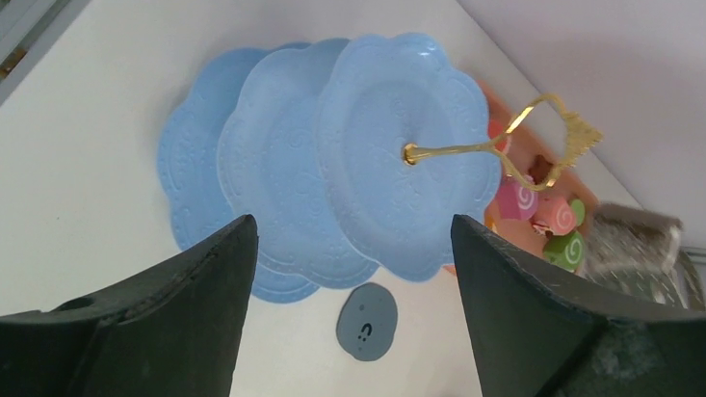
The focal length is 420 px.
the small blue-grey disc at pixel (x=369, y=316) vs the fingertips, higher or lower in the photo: lower
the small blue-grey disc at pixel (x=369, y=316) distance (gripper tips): 37.1 cm
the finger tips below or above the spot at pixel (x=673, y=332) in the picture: above
